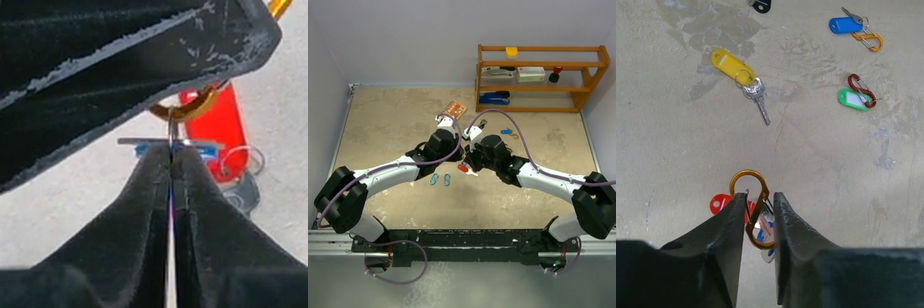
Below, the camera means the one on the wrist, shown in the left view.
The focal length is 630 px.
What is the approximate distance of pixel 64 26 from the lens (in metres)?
0.100

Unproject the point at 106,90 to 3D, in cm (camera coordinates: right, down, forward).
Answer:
(-0.9, -1.2, 11.9)

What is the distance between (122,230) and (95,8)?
0.037 metres

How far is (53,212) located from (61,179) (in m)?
0.014

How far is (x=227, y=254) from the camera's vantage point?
0.278 feet

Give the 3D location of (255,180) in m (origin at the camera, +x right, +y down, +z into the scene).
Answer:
(0.041, 0.010, 0.252)

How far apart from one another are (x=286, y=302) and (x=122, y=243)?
5.8 cm

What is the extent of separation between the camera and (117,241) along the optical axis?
0.297ft

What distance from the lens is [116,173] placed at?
0.850 feet

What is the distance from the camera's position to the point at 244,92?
0.832ft

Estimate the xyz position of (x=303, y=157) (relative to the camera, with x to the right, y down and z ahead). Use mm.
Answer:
(60, 1, 250)

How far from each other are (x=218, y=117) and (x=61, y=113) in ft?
0.472

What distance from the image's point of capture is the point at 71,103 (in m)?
0.115

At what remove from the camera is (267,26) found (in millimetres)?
138

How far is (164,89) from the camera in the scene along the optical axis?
126mm

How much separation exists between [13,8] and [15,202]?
17.8 cm

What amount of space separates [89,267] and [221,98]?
0.178m

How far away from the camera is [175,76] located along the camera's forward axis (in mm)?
129
